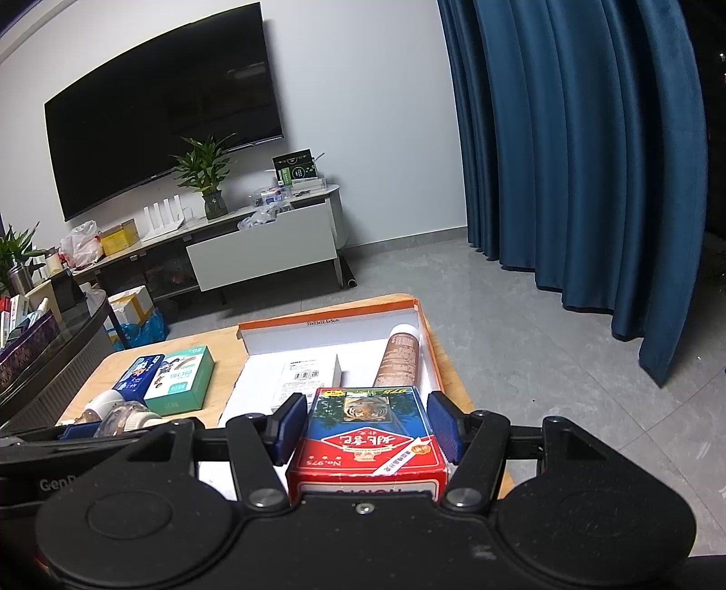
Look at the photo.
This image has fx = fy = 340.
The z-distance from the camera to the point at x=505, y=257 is 144.6 centimeters.
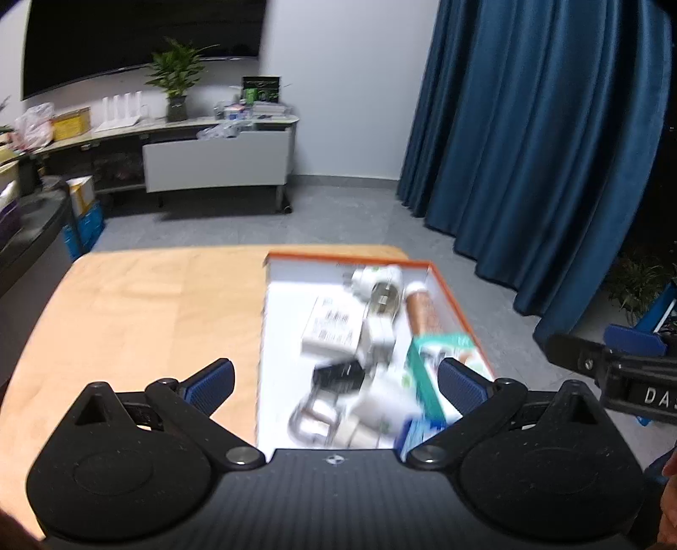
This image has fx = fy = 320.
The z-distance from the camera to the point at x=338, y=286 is 44.3 centimeters.
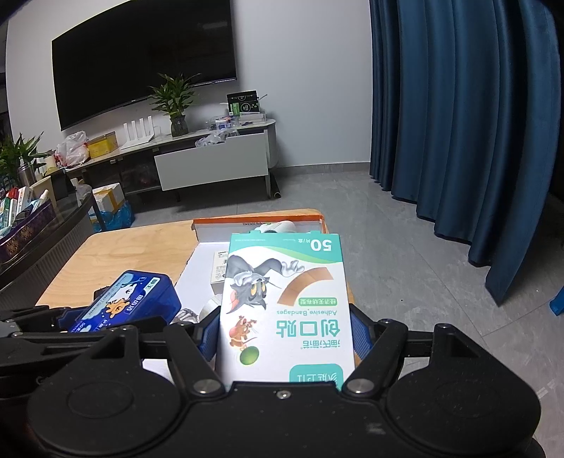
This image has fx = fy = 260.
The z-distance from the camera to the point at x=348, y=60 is 139.9 centimeters.
